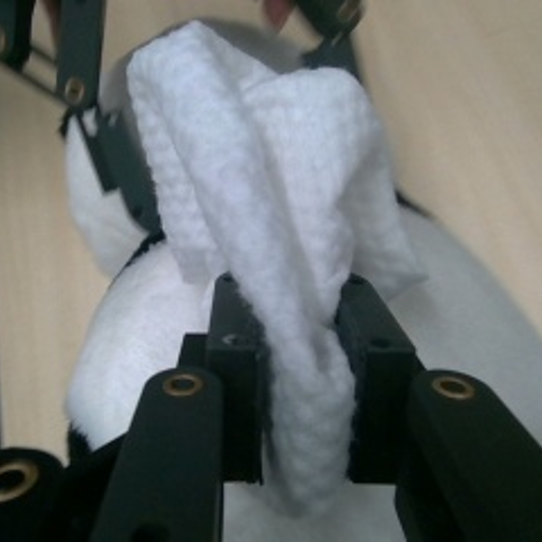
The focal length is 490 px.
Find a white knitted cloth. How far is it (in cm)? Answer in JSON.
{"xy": [265, 141], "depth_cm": 9.2}
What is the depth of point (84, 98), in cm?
14.0
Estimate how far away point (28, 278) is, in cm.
27.1
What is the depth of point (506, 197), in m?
0.257
